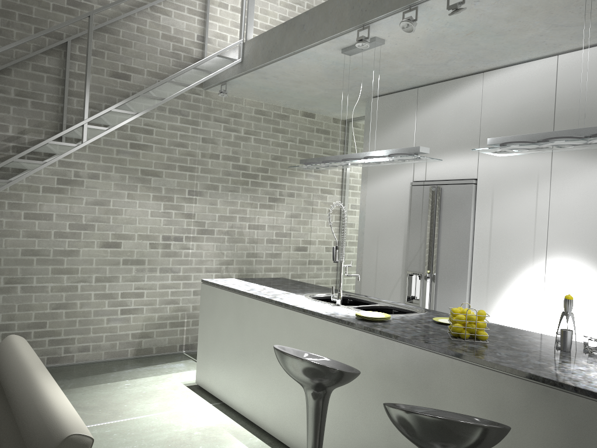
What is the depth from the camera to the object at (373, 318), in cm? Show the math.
Opposite edges: (355, 317), (390, 318)
Actual size parallel to the image plane ≈ 21.4 cm
Size in pixels = √((390 - 355)² + (318 - 317)²) = 35 px
Focal length ≈ 520 px
Depth = focal length × actual size / size in pixels = 520 × 21.4 / 35 = 317.9 cm
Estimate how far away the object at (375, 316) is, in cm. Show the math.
Opposite edges: (355, 315), (390, 318)
Actual size parallel to the image plane ≈ 21.5 cm
Size in pixels = √((390 - 355)² + (318 - 315)²) = 35 px
Depth = focal length × actual size / size in pixels = 520 × 21.5 / 35 = 319.4 cm
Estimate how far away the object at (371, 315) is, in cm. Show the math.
Opposite edges: (355, 314), (390, 315)
Actual size parallel to the image plane ≈ 21.8 cm
Size in pixels = √((390 - 355)² + (315 - 314)²) = 35 px
Depth = focal length × actual size / size in pixels = 520 × 21.8 / 35 = 323.9 cm
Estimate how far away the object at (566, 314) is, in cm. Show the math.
Opposite edges: (572, 297), (560, 350)
Actual size parallel to the image plane ≈ 27.7 cm
Size in pixels = √((572 - 560)² + (350 - 297)²) = 54 px
Depth = focal length × actual size / size in pixels = 520 × 27.7 / 54 = 266.7 cm
